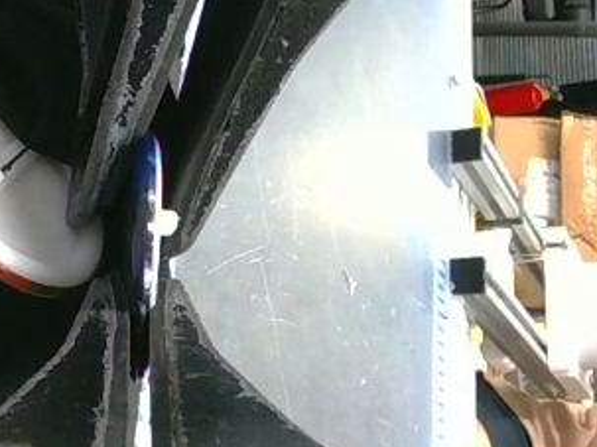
- Distance, the surface at (198,109) to the surface at (452,418)?
- The distance is about 56.4 cm.
- how far away is the surface at (353,302) from the surface at (221,103)
- Approximately 37.6 cm.
- the depth at the surface at (32,408)?
- Around 8.6 cm.
- depth of the surface at (324,319) relative to the surface at (221,103), how much more
- 33.0 cm farther.
- i need the depth for the surface at (198,109)
- Roughly 13.7 cm from the viewpoint.
- I want to know how far the surface at (580,400) is from the surface at (324,319).
- Looks like 61.8 cm.
- I'm trying to tell which is farther from the camera, the surface at (353,302) or the surface at (580,400).
- Looks like the surface at (580,400).
- I'd like the distance from the camera to the surface at (452,418).
- It's 66.2 cm away.
